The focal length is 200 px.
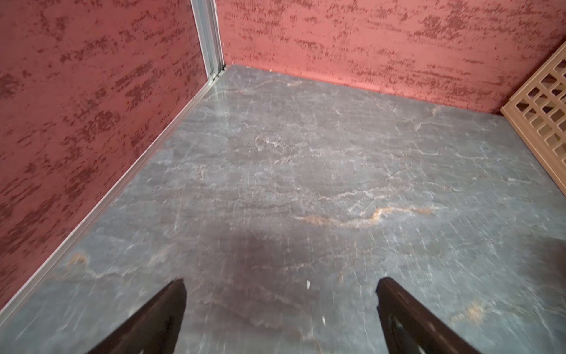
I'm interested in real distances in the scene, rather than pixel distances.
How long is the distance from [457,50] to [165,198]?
52.7 cm

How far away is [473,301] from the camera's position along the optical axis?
0.190m

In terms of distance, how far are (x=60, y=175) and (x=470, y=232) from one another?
1.594ft

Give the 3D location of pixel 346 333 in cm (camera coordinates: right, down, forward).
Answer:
(5.6, 12.7, 17.1)

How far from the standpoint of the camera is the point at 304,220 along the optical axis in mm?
233

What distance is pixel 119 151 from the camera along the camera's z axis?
0.302 meters

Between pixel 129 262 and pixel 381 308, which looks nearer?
pixel 381 308

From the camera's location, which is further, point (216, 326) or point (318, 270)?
point (318, 270)

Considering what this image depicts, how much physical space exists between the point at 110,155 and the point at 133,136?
0.046 metres

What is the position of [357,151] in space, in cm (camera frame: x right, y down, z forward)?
(11.8, -3.5, 30.6)

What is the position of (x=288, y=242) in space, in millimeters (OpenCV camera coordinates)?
(8, 68, 216)

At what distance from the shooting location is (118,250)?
0.202 m

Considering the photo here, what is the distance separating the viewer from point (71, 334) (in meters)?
0.161

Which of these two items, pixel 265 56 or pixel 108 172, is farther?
pixel 265 56

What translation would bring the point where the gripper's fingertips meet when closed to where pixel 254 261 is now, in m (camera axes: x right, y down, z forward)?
(-0.027, 0.032, 0.108)

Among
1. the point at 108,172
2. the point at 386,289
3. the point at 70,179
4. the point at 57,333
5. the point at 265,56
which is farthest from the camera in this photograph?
the point at 265,56

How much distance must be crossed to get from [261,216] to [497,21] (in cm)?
47.3

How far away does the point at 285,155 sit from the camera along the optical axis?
0.960 ft

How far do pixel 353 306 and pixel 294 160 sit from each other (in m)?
0.176

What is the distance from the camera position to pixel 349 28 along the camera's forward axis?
37.5 cm

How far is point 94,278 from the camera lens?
185 millimetres

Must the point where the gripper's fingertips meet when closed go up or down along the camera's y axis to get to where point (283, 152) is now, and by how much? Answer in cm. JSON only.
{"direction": "up", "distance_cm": 8.3}

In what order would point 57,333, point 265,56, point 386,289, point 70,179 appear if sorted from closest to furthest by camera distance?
1. point 386,289
2. point 57,333
3. point 70,179
4. point 265,56

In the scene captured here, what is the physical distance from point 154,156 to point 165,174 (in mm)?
39

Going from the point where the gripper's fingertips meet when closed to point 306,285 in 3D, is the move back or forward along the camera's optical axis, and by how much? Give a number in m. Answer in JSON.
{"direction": "forward", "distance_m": 0.096}

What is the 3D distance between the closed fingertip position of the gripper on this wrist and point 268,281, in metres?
0.108

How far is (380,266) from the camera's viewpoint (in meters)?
0.206
